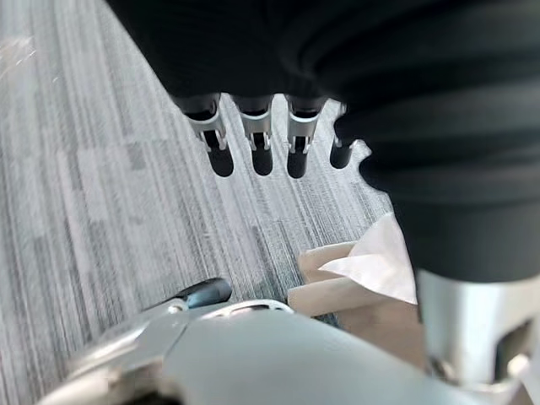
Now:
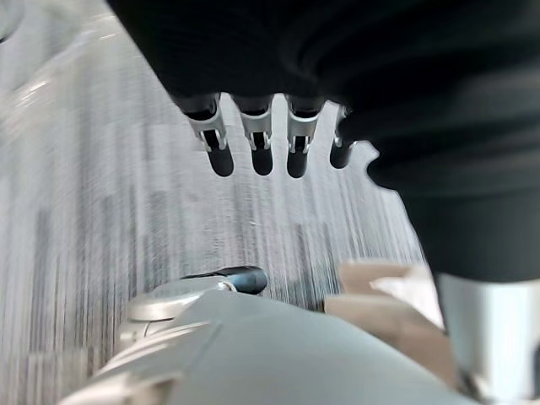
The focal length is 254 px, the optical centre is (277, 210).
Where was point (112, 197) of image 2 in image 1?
[44, 236]
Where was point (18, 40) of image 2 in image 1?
out of view
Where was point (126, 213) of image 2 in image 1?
[64, 252]
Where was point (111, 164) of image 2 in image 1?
[36, 201]
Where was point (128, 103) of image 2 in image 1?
[45, 132]
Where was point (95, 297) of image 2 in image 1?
[45, 348]
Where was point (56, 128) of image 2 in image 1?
out of view
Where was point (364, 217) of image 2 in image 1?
[316, 207]
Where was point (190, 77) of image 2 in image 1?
on the gripper
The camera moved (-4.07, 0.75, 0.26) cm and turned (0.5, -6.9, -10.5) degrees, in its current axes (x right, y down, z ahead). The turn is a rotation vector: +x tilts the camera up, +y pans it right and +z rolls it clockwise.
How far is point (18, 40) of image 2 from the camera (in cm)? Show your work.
In image 1: out of view, so can't triangulate
Estimated depth: about 55.3 cm
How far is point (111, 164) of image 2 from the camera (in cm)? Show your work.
In image 1: (36, 201)
Lens distortion: small
Corrected for the turn = (36, 201) rotated by (-0.5, 6.9, 10.5) degrees = (93, 167)
Disparity in x = 93 - 111 = -18 px
Pixels from centre = 93 - 277 = -184 px
Depth = (focal length * move right - pixels from centre * move ahead) / disparity = (254 * (-4.07) - (-184) * 0.26) / (-18) = (-1033.78 - (-47.84)) / (-18) = -985.94 / (-18) = 54.8 cm
